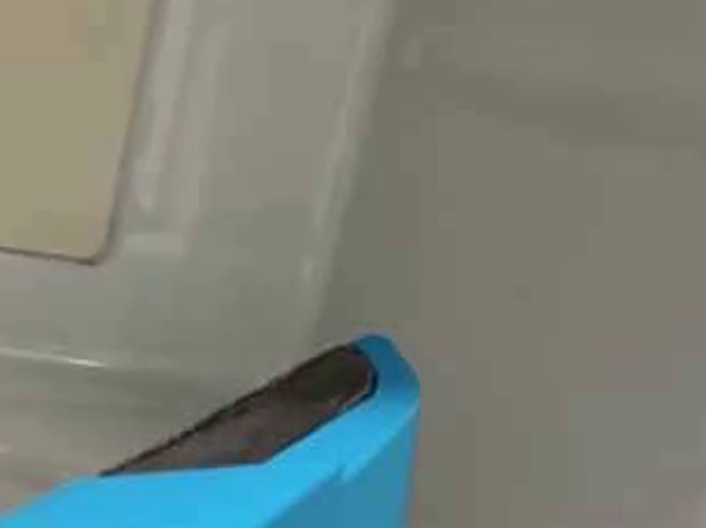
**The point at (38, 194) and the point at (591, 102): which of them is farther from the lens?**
the point at (38, 194)

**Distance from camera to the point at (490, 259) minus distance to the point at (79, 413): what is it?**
-4.9cm

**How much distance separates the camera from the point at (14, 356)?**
33.6cm

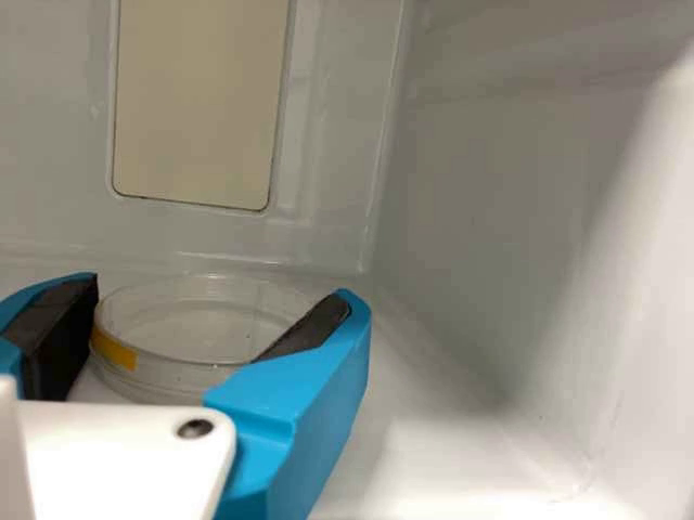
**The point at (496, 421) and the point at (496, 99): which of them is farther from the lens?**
the point at (496, 99)

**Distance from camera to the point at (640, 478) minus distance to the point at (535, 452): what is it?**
-2.6cm

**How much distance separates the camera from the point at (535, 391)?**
17.1cm

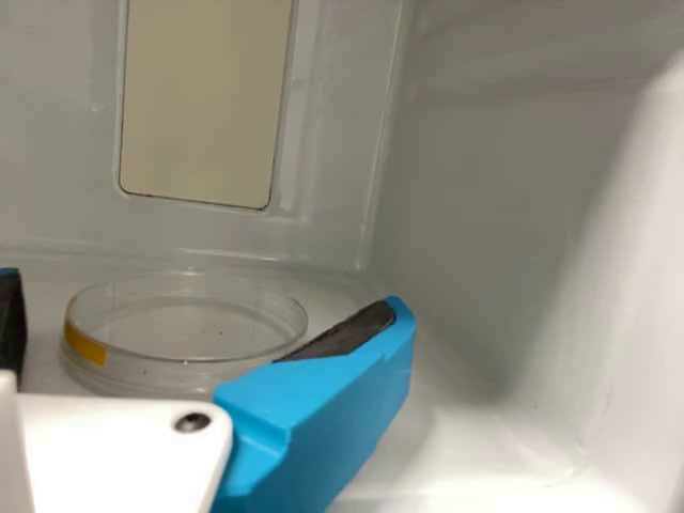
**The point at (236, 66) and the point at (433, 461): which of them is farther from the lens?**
the point at (236, 66)

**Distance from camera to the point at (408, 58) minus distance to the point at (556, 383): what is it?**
12.8cm

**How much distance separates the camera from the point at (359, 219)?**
32.7cm

